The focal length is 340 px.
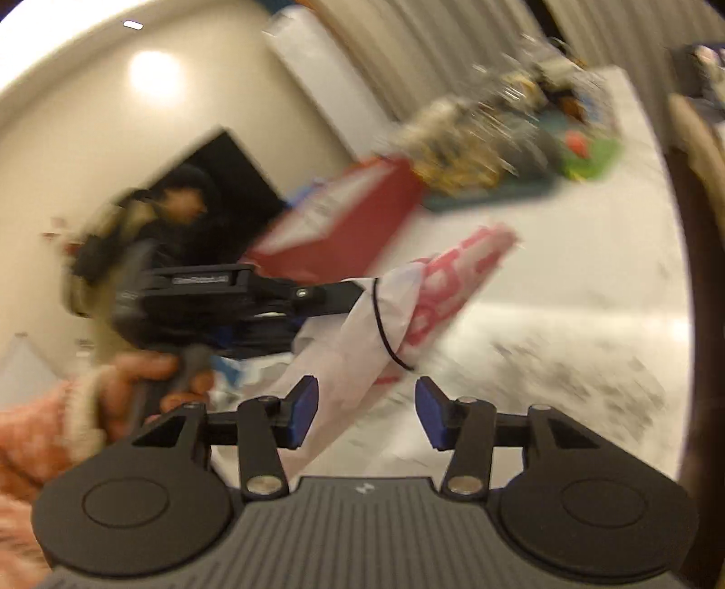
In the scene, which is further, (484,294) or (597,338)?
(484,294)

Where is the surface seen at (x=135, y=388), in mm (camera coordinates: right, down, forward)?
(-159, 53, 189)

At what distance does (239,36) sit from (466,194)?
2.31 m

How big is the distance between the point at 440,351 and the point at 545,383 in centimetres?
11.3

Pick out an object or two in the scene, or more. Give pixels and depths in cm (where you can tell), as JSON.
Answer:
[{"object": "red box", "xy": [358, 218], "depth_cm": 48.8}, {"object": "band", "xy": [384, 336]}]

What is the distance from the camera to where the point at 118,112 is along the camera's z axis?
124.5 centimetres

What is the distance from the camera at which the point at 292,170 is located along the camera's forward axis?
201.8 cm

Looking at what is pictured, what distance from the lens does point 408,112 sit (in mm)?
2164

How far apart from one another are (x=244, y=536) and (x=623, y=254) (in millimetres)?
354

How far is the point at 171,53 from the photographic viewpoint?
4.478 feet

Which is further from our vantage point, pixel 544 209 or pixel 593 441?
pixel 544 209

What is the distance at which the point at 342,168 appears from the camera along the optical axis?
88.50 inches

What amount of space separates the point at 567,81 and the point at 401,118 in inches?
74.94

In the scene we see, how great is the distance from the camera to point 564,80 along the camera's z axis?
56.0 cm

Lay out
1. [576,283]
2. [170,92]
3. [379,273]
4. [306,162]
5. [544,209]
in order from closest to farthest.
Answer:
[576,283], [544,209], [379,273], [170,92], [306,162]

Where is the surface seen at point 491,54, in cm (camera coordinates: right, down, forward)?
(78.5, -162.1, 156.2)

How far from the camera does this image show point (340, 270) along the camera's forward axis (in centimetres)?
51.3

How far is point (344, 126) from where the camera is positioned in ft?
6.59
